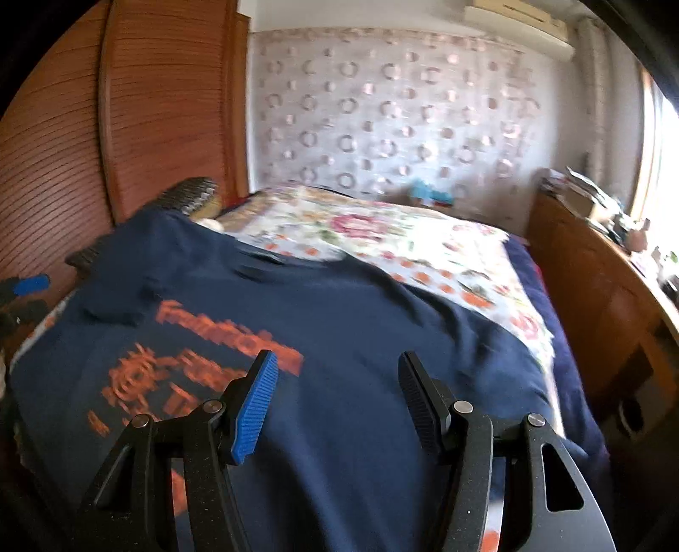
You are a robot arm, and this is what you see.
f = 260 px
depth from camera for the floral sheet near (382, 238)
(Unit: centimeters) Digits only.
Answer:
97.0
I need to know which is nearer the camera, pixel (389, 374) or pixel (413, 202).
Answer:
pixel (389, 374)
Determine whether pixel (318, 289) or pixel (313, 144) is closer to the camera.
Answer:
pixel (318, 289)
I want to know how far pixel (537, 156) is from the camera. (Unit: centimeters) Digits only.
Answer:
137.7
pixel (135, 388) or pixel (460, 135) nearer to camera
Answer:
pixel (135, 388)
I want to know how far the floral sheet near (382, 238) is from pixel (389, 374). (Unit: centimeters) Digits only.
Answer:
80.7
